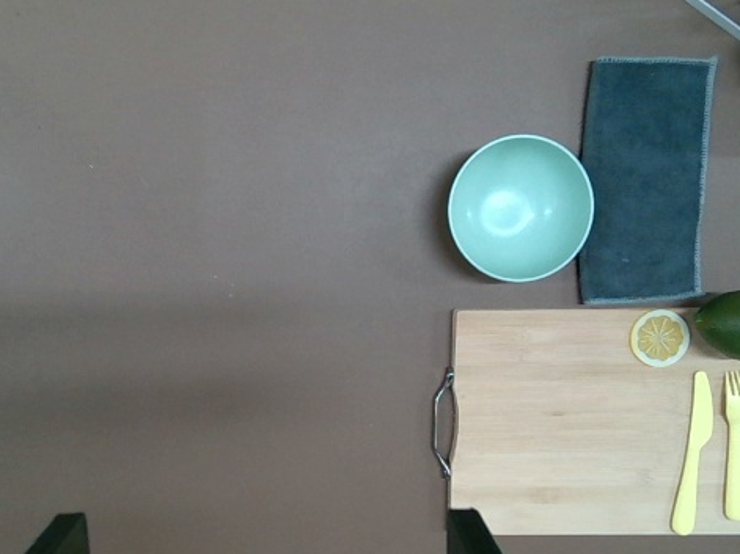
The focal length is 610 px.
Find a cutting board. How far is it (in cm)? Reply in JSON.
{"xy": [569, 438], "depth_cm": 61.5}
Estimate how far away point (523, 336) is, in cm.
60.4
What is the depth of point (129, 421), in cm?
62.4
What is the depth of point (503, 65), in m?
0.582
